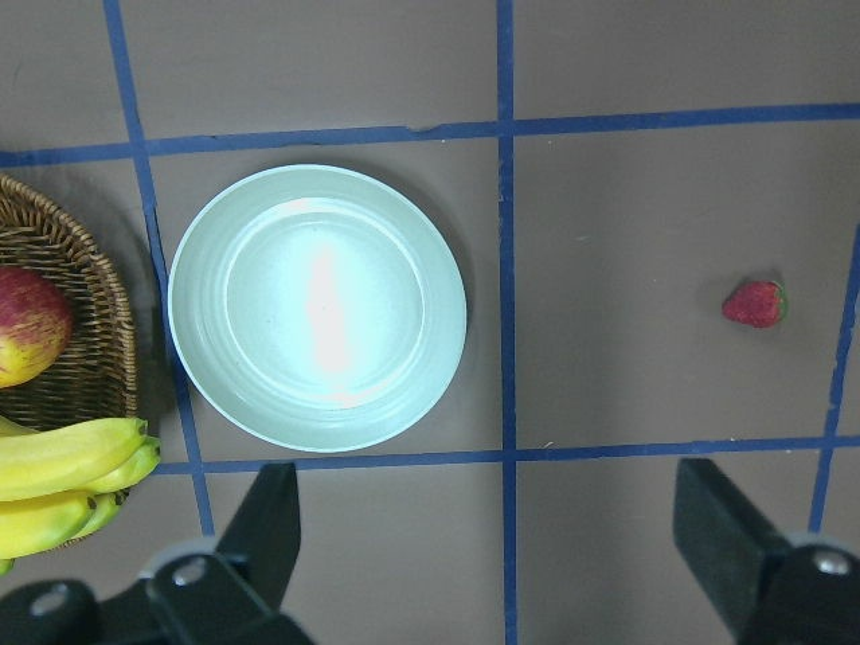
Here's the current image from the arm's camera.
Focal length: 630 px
The mint-green plate less wide than 300 mm? Yes or no?
Yes
Work out how far the mint-green plate is from the camera's viewpoint. Use mm.
~427 mm
